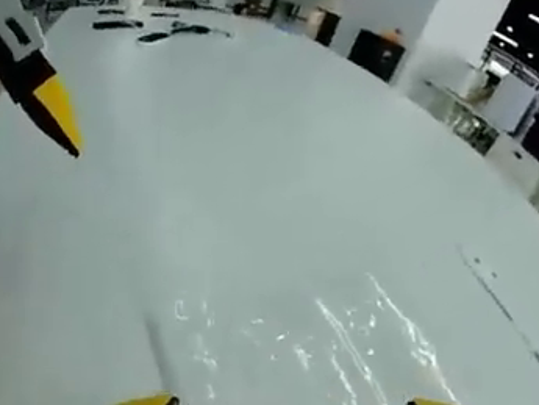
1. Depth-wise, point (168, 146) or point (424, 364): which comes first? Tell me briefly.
It looks like point (424, 364) is nearer.
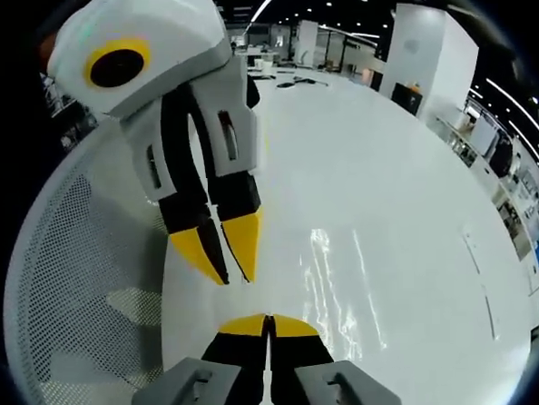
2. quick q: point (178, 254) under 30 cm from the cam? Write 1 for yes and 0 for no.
1
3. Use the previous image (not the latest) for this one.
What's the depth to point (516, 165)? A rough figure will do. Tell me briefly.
Roughly 174 cm from the viewpoint.
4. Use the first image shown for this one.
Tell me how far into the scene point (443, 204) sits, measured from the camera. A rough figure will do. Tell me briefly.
I'd estimate 51 cm.
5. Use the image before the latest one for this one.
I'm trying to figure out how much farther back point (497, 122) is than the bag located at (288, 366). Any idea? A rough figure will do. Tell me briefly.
Approximately 165 cm.
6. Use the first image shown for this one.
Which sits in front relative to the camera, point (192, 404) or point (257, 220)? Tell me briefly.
point (192, 404)
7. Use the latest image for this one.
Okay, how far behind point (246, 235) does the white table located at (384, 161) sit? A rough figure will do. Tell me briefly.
28 cm behind.
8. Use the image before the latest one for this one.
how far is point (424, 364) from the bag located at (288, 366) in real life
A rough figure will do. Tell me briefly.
My estimate is 13 cm.
